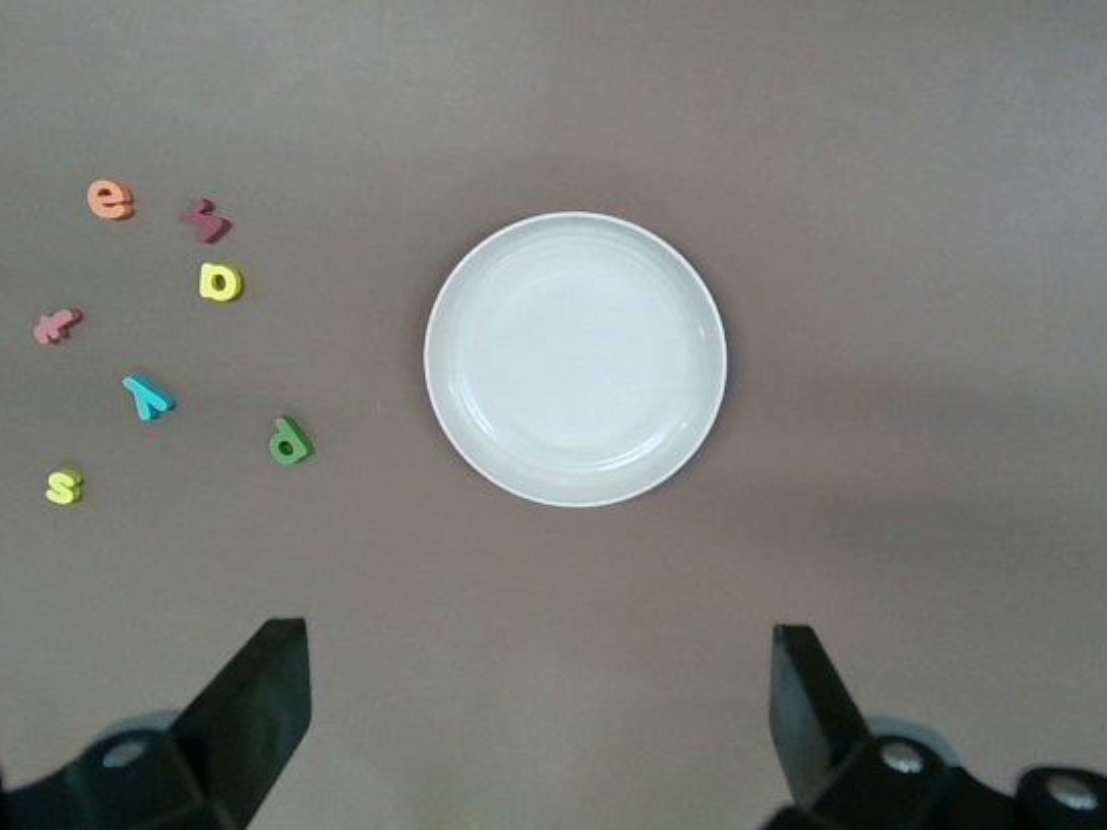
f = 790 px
[INFO] the beige plate physical width: 19.9 cm
